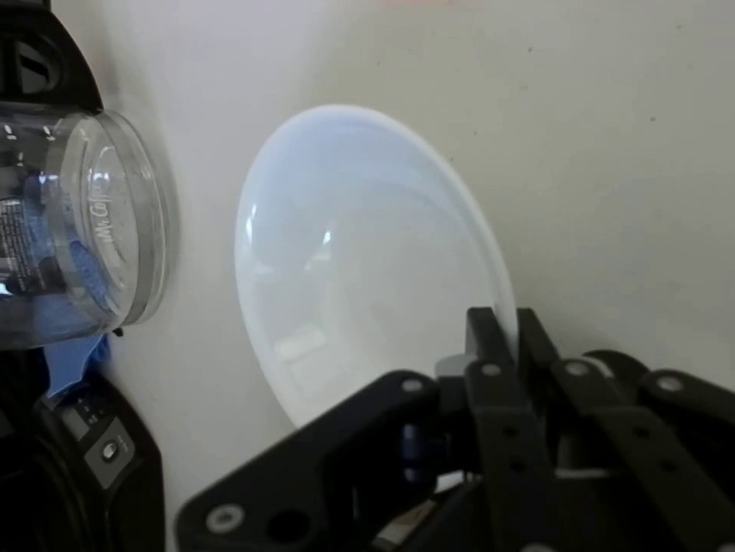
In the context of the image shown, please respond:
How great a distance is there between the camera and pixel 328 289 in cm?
24.1

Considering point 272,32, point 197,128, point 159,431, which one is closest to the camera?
point 272,32

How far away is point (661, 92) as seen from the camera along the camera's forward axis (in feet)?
0.49

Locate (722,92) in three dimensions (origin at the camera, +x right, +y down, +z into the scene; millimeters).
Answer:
(91, -47, 139)

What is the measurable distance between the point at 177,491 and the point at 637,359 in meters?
0.39

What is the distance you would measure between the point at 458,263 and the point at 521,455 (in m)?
0.11

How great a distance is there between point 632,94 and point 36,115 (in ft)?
1.11

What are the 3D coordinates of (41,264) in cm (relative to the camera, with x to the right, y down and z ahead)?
(-19.3, -0.7, 34.6)

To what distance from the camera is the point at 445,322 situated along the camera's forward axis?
208 mm

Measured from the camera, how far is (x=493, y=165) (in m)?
0.19

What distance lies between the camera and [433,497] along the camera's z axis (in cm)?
12.1

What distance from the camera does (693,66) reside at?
0.14m

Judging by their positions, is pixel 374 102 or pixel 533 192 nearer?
pixel 533 192

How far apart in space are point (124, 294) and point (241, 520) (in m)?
0.32

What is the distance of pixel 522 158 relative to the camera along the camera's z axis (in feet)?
0.60

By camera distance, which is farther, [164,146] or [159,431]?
[159,431]

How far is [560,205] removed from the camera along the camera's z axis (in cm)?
17.6

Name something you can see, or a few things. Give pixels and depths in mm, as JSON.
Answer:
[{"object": "bench", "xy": [713, 215], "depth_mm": 145}]
